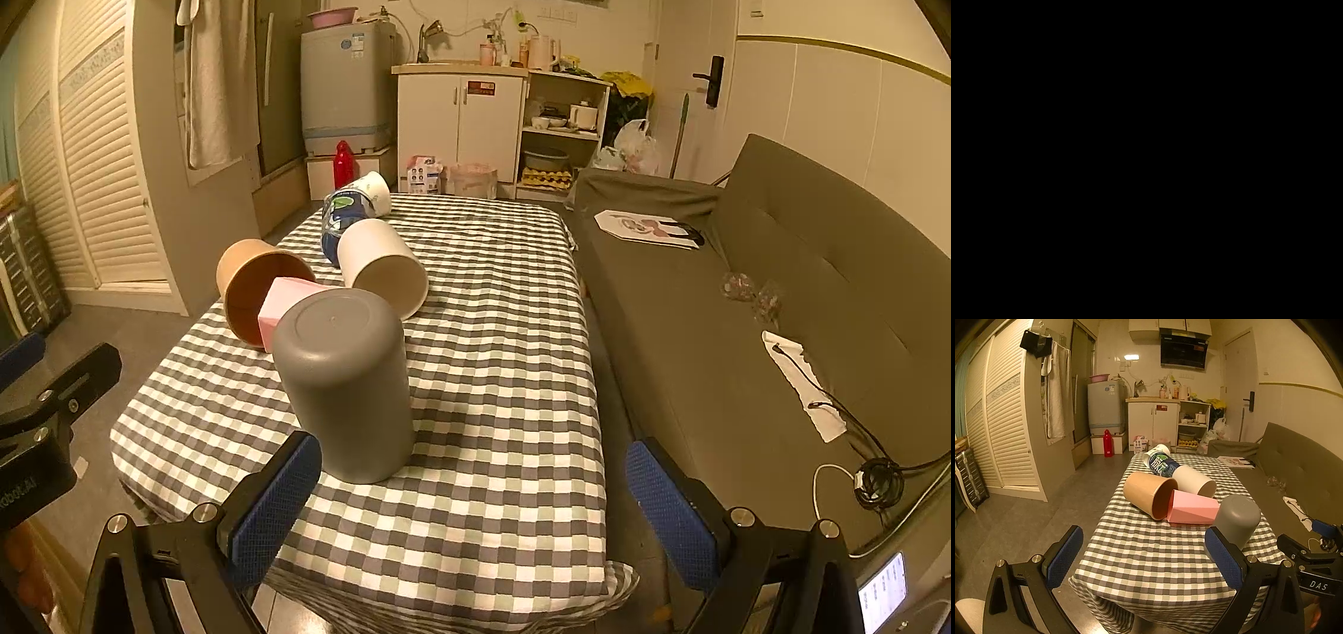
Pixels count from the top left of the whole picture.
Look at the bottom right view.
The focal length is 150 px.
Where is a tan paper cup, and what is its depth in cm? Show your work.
Pixel: (1149, 495)
Opposite edges: (1141, 510), (1155, 475)
Apparent size = sqrt((1155 - 1141)^2 + (510 - 475)^2) = 38 px
True size ≈ 7.3 cm
Depth = focal length * true size / apparent size = 150 * 7.3 / 38 = 28.8 cm
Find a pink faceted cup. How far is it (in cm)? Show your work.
Pixel: (1191, 509)
Opposite edges: (1191, 524), (1196, 494)
Apparent size = sqrt((1196 - 1191)^2 + (524 - 494)^2) = 30 px
True size ≈ 5.6 cm
Depth = focal length * true size / apparent size = 150 * 5.6 / 30 = 28.0 cm
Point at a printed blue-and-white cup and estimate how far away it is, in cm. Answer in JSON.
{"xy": [1161, 463], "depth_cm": 40.7}
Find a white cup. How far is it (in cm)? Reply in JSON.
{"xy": [1194, 480], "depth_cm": 32.1}
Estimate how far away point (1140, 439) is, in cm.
202.0
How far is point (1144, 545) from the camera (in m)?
0.243
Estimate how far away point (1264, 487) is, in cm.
78.2
